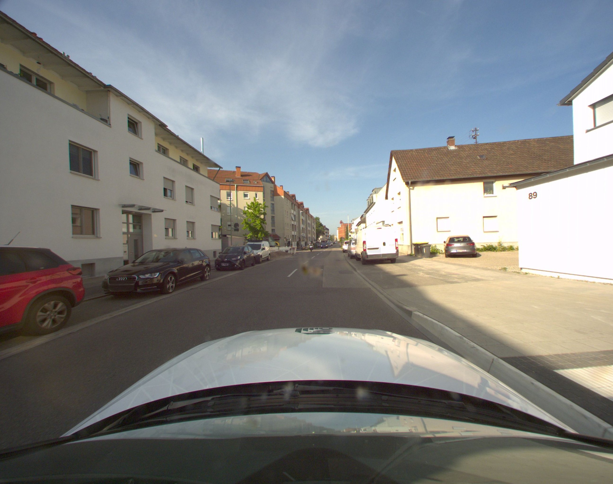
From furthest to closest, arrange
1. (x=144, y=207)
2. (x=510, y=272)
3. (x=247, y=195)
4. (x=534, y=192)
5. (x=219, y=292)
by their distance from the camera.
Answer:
1. (x=247, y=195)
2. (x=144, y=207)
3. (x=510, y=272)
4. (x=534, y=192)
5. (x=219, y=292)

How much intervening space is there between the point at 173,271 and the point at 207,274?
2.42 metres

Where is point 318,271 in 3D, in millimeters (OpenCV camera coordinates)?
(390, 1598, 12072)

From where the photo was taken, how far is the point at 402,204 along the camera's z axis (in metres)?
20.4

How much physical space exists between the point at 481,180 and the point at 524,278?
14561mm

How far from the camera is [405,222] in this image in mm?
19854

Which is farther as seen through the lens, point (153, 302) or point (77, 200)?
point (77, 200)

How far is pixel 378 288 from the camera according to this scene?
24.7ft

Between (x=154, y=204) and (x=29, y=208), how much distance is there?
6247mm

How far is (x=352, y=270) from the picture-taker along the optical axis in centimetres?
1214

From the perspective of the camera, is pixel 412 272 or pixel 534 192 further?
pixel 412 272

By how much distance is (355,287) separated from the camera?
7.64 m

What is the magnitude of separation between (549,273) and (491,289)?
2917 mm

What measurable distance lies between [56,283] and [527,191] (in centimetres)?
1275

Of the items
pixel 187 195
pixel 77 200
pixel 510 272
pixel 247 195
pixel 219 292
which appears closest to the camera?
pixel 219 292

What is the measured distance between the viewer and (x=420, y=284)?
24.8ft

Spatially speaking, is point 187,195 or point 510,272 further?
point 187,195

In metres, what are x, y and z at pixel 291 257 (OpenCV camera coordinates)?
(-2.02, 1.77, 24.42)

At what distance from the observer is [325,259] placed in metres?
19.7

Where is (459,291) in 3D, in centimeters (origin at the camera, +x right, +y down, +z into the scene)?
(398, 135, 615)

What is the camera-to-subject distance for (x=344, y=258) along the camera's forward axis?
2121 centimetres

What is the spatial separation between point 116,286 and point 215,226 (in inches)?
659

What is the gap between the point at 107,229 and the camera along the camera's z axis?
11.3 meters
